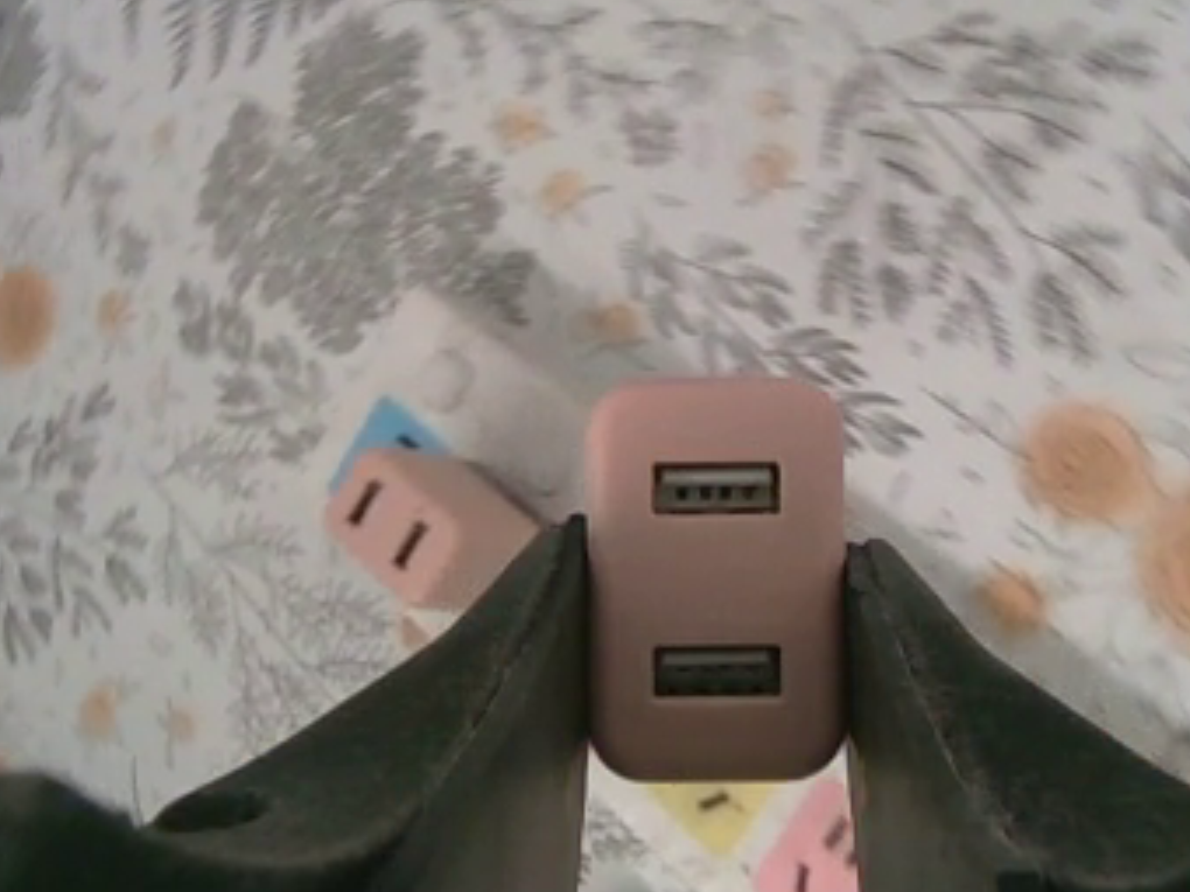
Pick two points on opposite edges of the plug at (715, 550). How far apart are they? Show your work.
True size ≈ 3.9 cm
Edge pixels: (711, 379), (722, 778)
Apparent size = sqrt((722 - 711)^2 + (778 - 379)^2) = 399 px
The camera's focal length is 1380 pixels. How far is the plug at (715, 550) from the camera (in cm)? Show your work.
Depth = focal length * true size / apparent size = 1380 * 3.9 / 399 = 13.5 cm
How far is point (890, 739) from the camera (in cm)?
8.8
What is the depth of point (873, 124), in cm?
37.0
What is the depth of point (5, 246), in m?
0.534
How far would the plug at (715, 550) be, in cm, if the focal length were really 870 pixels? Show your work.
Depth = focal length * true size / apparent size = 870 * 3.9 / 399 = 8.5 cm
